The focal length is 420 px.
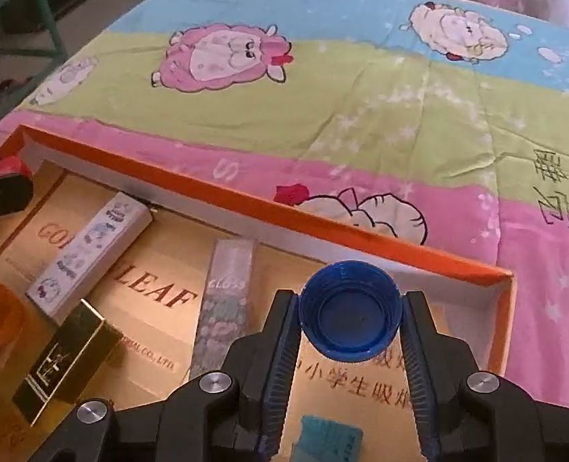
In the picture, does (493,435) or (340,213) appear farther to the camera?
(340,213)

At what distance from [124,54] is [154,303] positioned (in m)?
0.259

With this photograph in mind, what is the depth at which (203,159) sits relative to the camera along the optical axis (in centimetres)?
24.1

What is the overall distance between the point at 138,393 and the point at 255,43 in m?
0.270

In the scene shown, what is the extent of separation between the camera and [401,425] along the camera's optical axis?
5.50 inches

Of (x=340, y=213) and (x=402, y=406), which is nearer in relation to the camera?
(x=402, y=406)

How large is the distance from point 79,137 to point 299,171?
0.168m

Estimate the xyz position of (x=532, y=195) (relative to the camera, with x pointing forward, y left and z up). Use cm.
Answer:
(19.9, -13.4, 1.8)

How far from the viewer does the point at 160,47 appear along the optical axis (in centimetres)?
33.3

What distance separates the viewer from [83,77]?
322 mm

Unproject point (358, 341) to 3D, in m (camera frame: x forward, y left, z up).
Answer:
(0.118, -0.021, -0.033)

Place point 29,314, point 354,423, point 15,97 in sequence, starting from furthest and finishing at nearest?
point 15,97 > point 29,314 > point 354,423

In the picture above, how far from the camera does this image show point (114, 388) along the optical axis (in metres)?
0.161

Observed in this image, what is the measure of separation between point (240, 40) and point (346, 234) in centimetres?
23.0

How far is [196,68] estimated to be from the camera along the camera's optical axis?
0.303 meters

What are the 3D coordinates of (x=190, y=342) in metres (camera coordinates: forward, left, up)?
(0.172, 0.041, -0.047)

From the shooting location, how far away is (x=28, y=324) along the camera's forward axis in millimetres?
183

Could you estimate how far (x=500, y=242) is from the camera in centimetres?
18.5

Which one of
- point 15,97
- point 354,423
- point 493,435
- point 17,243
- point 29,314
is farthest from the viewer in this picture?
point 15,97

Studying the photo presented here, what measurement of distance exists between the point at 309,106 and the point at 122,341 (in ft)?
0.584

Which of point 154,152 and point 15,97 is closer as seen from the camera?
point 154,152

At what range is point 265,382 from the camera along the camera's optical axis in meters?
0.085

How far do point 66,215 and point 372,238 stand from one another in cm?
17.6
